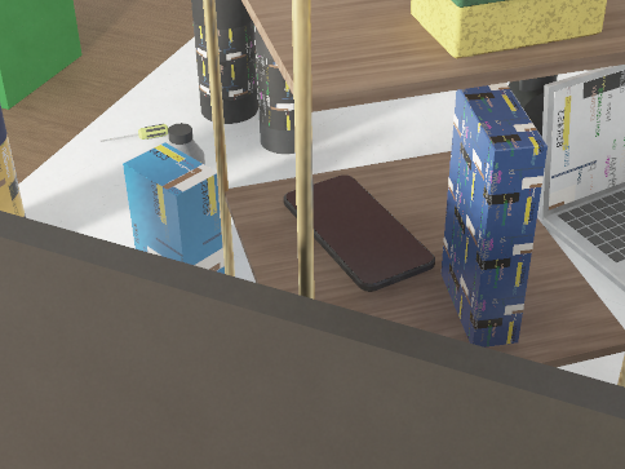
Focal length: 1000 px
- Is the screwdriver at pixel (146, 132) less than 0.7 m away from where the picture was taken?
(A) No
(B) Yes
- A
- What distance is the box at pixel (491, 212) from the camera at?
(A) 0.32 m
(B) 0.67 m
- B
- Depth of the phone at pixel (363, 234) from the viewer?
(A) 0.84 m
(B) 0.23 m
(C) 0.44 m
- A
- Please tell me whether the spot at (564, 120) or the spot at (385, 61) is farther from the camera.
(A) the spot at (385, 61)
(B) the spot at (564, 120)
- B
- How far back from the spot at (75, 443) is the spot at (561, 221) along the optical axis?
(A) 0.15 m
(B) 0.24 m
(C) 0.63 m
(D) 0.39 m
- C
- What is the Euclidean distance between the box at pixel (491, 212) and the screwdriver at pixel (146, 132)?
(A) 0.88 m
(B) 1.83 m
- A
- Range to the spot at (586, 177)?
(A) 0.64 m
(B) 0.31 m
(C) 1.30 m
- C
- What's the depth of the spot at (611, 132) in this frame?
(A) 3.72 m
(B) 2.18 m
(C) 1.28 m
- C
